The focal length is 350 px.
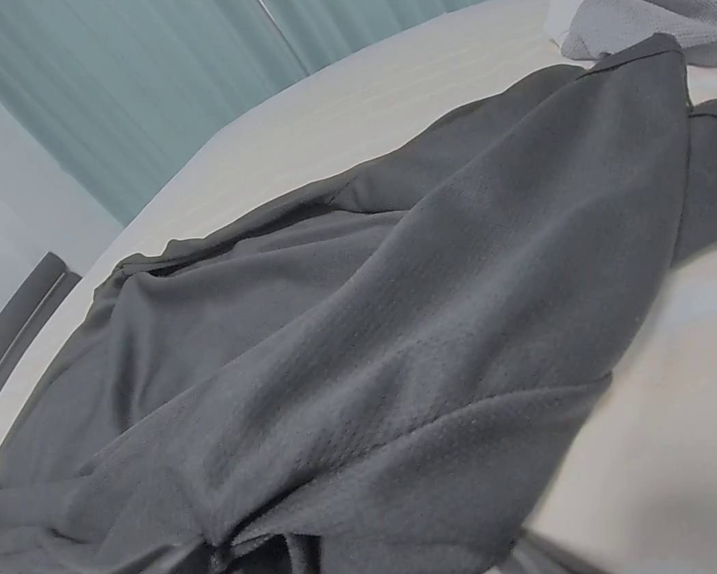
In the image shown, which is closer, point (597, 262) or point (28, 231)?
point (597, 262)

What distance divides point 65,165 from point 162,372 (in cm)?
254.1

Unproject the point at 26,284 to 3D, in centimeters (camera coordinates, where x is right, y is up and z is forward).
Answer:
(-190.0, 11.2, 157.3)

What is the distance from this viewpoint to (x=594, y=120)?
0.398ft

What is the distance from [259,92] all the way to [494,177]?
1.70 meters

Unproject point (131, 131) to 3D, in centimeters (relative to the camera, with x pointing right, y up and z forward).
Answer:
(-119.4, 88.7, 167.4)

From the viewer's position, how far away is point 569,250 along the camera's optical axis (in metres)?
0.09

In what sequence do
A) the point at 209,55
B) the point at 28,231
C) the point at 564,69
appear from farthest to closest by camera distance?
the point at 28,231, the point at 209,55, the point at 564,69

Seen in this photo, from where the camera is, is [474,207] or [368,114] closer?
[474,207]

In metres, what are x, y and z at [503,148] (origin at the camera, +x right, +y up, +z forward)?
(0.051, 0.050, 0.120)

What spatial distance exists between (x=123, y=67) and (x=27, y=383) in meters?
1.71

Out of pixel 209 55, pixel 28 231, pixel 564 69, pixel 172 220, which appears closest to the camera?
pixel 564 69

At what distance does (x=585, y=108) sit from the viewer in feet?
0.41

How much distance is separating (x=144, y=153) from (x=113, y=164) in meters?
0.27

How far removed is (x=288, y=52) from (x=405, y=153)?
151.2cm

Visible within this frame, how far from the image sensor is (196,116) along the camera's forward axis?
160.3 cm

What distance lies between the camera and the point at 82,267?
74.37 inches

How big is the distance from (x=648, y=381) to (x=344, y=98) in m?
0.52

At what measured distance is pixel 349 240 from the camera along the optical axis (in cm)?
17.6

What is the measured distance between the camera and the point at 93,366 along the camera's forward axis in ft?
0.80

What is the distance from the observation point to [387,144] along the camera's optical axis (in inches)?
10.70

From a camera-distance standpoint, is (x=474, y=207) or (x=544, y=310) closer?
(x=544, y=310)

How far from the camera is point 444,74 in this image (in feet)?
1.18
